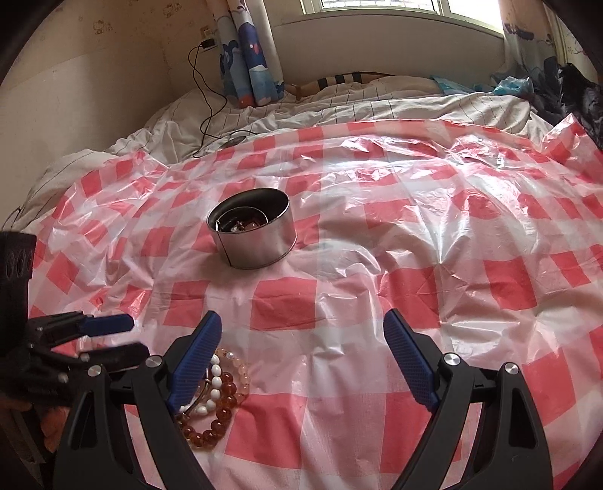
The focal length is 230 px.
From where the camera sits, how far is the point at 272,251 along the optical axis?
0.806 ft

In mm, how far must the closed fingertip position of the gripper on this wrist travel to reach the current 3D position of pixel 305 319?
54

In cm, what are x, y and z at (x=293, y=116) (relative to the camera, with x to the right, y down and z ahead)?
(-3.3, -45.6, 67.8)

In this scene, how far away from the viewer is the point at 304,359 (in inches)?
6.26

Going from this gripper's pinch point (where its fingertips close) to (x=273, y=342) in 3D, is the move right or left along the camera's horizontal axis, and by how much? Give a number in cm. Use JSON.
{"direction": "left", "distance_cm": 2.4}

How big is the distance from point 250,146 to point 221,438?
567mm

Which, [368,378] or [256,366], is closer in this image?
[368,378]

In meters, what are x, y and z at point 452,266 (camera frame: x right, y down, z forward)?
(0.135, 0.012, 0.178)

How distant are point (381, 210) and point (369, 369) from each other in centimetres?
17.6

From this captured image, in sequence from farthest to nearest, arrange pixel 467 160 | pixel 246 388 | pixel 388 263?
1. pixel 467 160
2. pixel 388 263
3. pixel 246 388

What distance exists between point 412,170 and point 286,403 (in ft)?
1.18

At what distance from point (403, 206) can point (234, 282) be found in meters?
0.21

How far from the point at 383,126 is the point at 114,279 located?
0.60m

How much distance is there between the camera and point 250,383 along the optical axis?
15.6cm

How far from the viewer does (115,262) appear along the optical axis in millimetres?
310

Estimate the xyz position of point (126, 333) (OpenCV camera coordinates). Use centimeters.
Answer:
(-20.9, 9.6, 20.4)

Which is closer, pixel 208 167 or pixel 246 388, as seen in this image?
pixel 246 388

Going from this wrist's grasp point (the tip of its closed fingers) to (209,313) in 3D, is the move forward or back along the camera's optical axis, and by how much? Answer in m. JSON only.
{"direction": "back", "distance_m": 0.021}

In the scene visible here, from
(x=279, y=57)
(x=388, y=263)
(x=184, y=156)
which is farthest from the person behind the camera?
(x=279, y=57)

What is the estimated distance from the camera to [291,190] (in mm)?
345

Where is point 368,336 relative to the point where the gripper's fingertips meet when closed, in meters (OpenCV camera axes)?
(0.045, 0.022, 0.023)

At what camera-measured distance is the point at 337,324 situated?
17.1 cm

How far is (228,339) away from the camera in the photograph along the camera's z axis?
185 mm

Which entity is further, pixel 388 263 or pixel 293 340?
pixel 388 263

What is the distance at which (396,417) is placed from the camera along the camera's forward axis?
0.345 ft

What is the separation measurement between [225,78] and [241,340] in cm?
106.6

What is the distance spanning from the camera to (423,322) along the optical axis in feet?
0.54
